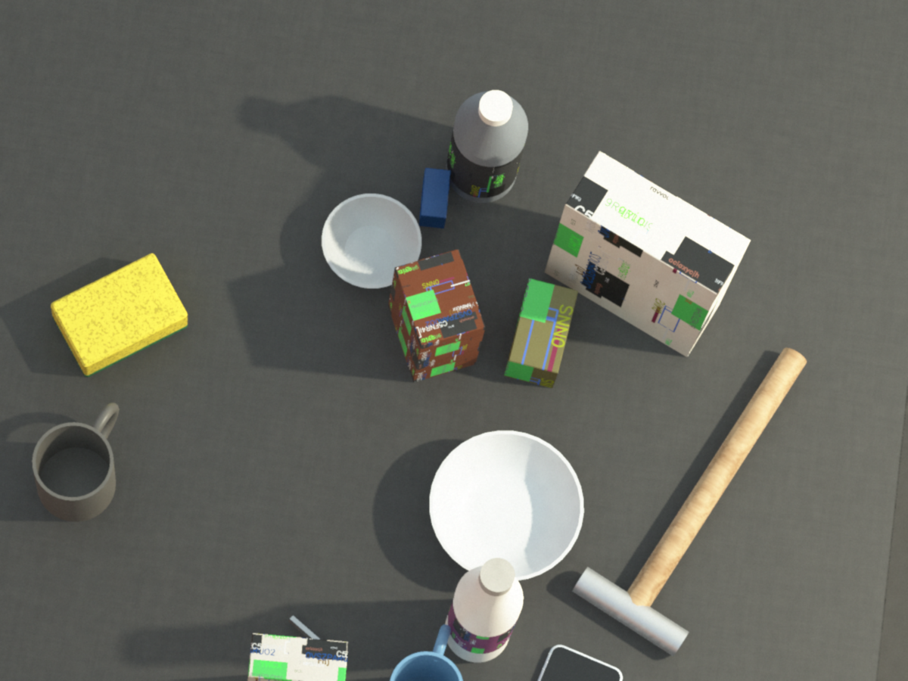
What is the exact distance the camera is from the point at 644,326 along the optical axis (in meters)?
3.192

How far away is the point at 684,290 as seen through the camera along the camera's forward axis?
304.8 cm

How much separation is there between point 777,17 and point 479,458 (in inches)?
21.29

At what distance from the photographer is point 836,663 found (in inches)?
123.11

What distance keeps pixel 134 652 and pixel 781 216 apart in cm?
74.3

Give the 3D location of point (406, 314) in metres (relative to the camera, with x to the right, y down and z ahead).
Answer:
(-0.043, -0.024, 3.092)

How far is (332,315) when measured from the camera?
3190 millimetres

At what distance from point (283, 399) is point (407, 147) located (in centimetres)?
27.6

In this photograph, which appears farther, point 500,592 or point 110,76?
point 110,76

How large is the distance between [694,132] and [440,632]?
57.5 cm

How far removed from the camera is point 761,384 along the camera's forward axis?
3.184m

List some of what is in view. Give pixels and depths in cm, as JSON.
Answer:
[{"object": "bottle", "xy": [486, 146], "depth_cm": 310.6}, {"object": "box", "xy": [436, 315], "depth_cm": 307.0}]

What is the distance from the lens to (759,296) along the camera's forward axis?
10.578 ft

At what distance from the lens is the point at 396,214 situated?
126.09 inches

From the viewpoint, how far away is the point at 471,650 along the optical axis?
3057mm

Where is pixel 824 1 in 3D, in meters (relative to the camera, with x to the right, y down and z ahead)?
(0.362, -0.331, 3.316)
